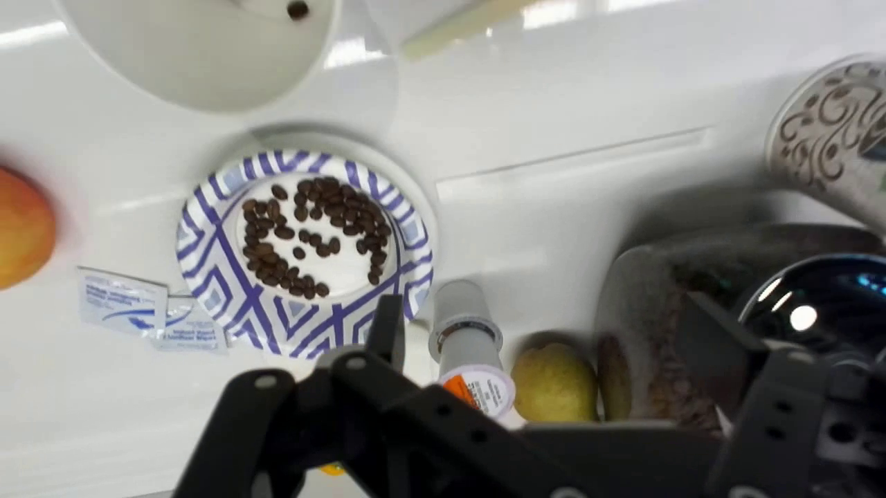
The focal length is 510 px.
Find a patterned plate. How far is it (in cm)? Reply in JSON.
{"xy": [296, 327], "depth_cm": 34.9}
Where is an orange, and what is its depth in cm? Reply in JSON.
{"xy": [25, 211], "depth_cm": 28.4}
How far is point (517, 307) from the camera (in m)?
0.381
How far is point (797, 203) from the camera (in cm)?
35.0
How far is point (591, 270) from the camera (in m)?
0.368
